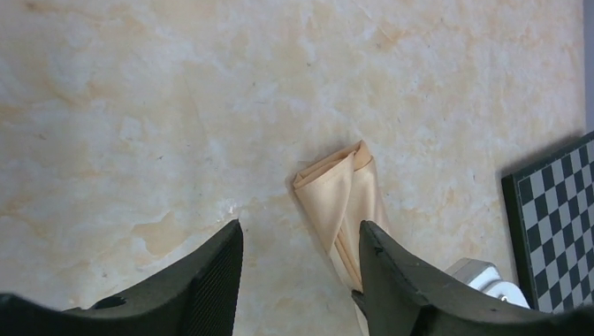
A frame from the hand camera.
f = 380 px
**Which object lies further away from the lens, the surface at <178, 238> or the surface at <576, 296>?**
the surface at <576, 296>

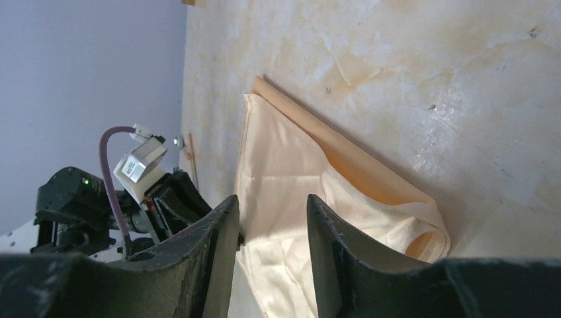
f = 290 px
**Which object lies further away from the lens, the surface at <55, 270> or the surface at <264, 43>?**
the surface at <264, 43>

